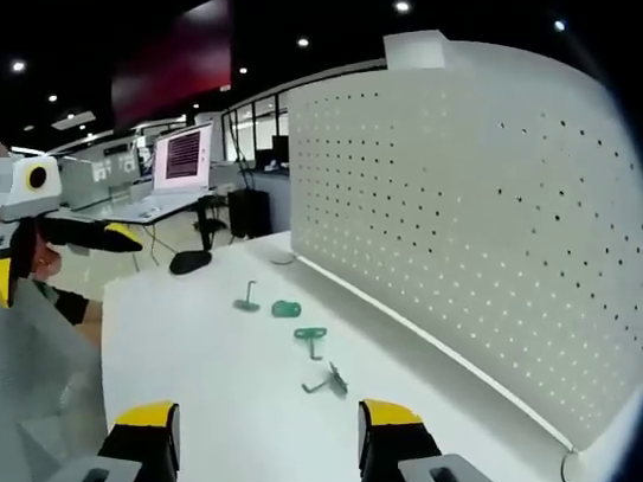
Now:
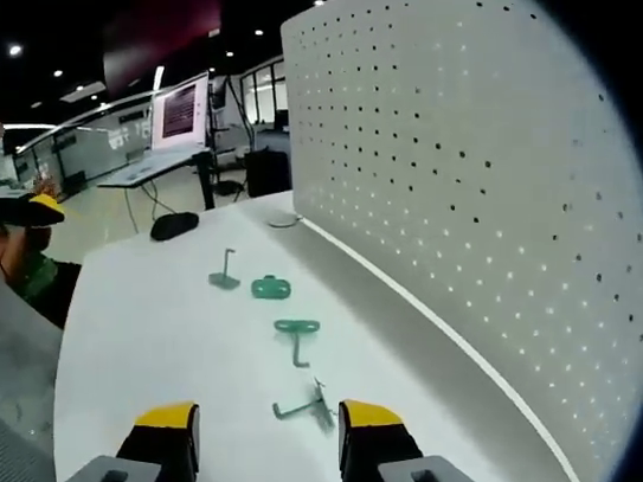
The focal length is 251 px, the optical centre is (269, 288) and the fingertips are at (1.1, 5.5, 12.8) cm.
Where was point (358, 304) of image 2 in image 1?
[353, 319]
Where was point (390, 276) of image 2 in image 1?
[380, 301]
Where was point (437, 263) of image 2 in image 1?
[421, 291]
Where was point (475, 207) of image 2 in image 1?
[457, 253]
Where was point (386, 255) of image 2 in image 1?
[380, 288]
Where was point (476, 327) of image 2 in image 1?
[464, 341]
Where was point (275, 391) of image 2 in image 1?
[301, 376]
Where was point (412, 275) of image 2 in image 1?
[404, 303]
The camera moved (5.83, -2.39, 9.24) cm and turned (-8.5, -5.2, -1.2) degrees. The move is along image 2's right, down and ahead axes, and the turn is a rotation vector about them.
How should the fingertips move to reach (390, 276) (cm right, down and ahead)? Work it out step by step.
In image 1: (380, 301)
Lens distortion: too large to triangulate
Depth ≈ 28.8 cm
Right of the camera ≈ 15.1 cm
Down from the camera ≈ -1.5 cm
Offset = (right, down, depth) - fingertips = (15.1, -1.5, 28.8) - (1.1, 5.5, 12.8) = (14.0, -7.0, 16.0) cm
Would the fingertips close on that exact spot? no
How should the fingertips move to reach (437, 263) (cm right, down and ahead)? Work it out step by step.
In image 1: (421, 291)
Lens distortion: too large to triangulate
Depth ≈ 21.2 cm
Right of the camera ≈ 17.0 cm
Down from the camera ≈ -2.5 cm
Offset = (right, down, depth) - fingertips = (17.0, -2.5, 21.2) - (1.1, 5.5, 12.8) = (15.9, -8.0, 8.4) cm
Would the fingertips close on that exact spot? no
